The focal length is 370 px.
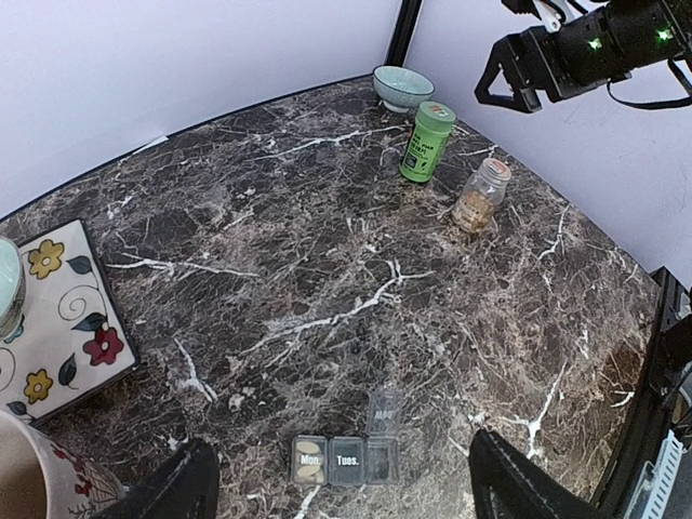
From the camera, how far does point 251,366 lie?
31.6 centimetres

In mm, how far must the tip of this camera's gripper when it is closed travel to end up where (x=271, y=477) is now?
213

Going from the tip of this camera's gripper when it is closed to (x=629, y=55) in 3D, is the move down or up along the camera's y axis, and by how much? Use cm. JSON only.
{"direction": "up", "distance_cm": 20.3}

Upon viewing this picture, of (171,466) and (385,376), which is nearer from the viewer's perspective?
(171,466)

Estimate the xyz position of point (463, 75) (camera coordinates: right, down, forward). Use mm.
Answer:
(264, -388, 679)

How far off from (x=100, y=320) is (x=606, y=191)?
79.0cm

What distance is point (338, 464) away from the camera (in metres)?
0.255

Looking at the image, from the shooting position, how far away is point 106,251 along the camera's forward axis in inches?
14.07

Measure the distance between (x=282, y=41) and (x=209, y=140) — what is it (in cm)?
21.9

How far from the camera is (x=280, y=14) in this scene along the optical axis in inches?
19.68

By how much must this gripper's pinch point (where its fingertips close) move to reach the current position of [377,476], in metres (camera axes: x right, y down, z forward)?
(0.032, 0.124, 0.179)

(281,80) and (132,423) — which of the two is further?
(281,80)

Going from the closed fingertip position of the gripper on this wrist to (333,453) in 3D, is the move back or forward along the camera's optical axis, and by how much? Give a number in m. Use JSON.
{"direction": "forward", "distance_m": 0.168}

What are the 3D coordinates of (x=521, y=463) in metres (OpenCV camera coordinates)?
(0.043, 0.047, 0.070)

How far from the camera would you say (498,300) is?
0.407m

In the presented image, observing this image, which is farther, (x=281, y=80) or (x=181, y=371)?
(x=281, y=80)

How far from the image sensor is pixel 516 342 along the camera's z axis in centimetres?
37.5

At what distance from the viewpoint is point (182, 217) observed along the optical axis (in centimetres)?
40.4

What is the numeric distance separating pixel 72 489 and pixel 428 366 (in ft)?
1.018

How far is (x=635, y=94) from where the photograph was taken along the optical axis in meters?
0.437

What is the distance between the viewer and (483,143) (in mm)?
623

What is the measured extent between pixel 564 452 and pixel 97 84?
70.0 cm

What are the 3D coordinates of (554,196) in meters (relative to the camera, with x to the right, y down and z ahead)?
(0.379, -0.113, 0.566)

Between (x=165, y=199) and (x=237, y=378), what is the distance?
0.795 ft

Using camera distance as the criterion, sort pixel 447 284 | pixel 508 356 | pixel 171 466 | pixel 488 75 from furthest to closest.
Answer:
pixel 447 284, pixel 508 356, pixel 488 75, pixel 171 466

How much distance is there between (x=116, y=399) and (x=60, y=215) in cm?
25.7

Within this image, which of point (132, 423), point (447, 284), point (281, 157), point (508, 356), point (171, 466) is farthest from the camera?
point (281, 157)
